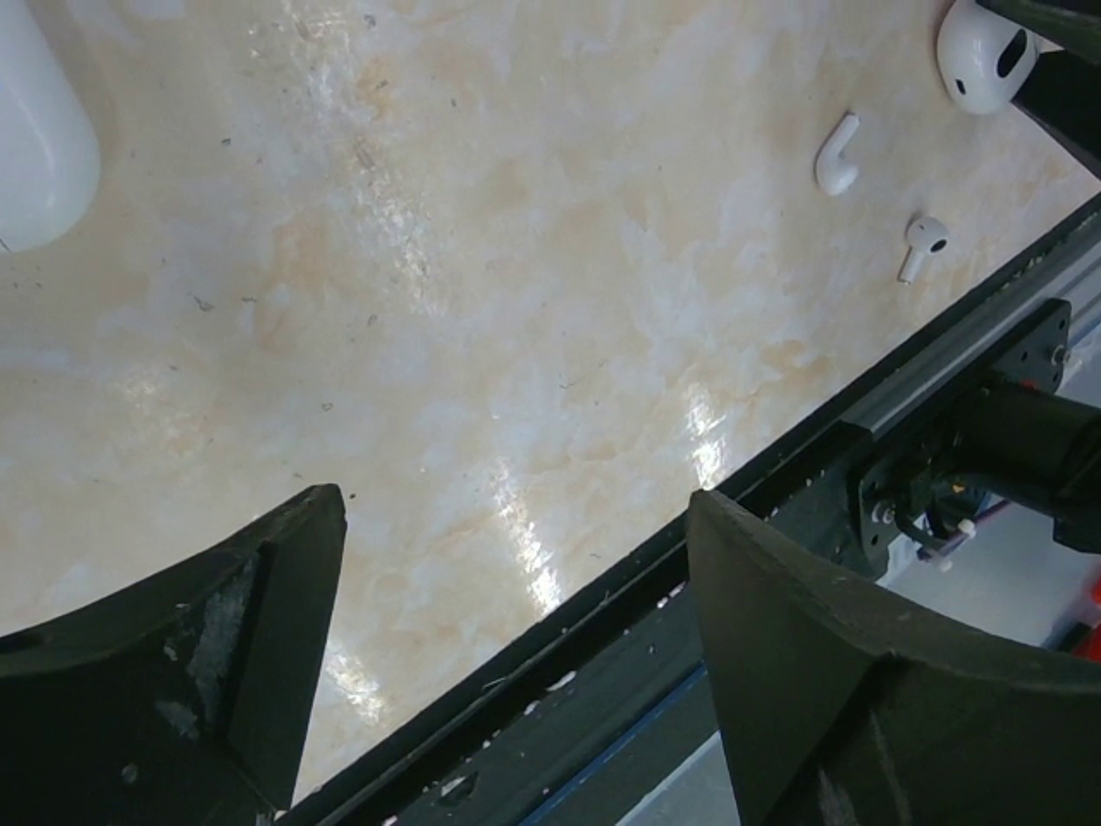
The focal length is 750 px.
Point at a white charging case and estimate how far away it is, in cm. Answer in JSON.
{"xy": [986, 43], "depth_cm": 29.5}
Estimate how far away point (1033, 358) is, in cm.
44.4
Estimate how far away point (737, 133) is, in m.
0.27
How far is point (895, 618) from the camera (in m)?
0.08
